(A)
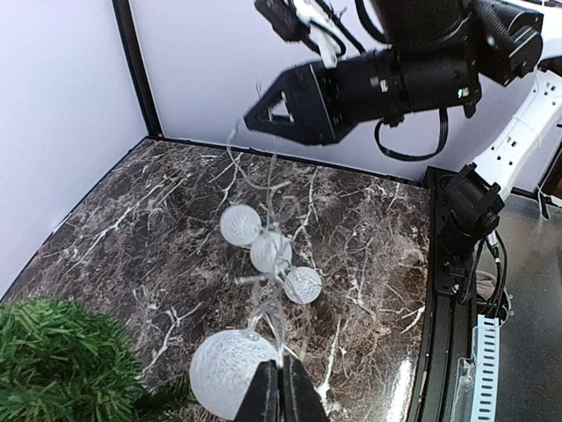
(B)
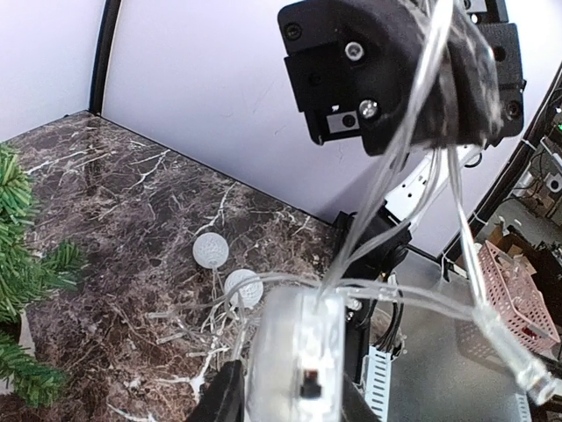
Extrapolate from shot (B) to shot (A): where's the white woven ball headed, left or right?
right
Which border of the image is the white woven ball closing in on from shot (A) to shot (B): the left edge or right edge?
left edge
